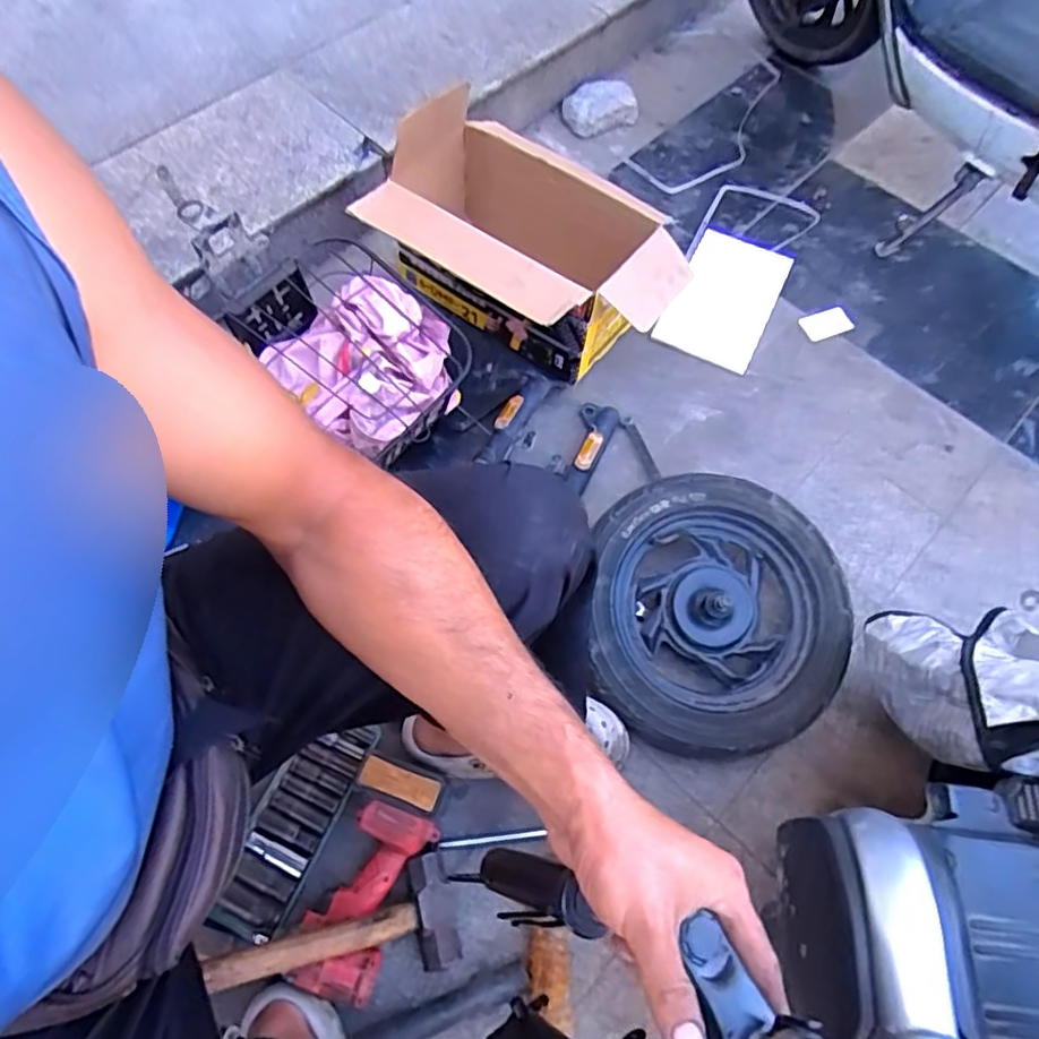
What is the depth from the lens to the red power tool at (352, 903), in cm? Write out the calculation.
Edges: (401, 808), (319, 997)
Real size parallel to the image plane ≈ 23.8 cm
Apparent size = √((401 - 319)² + (997 - 808)²) = 206 px
Focal length ≈ 670 px
Depth = focal length × real size / apparent size = 670 × 23.8 / 206 = 77.4 cm
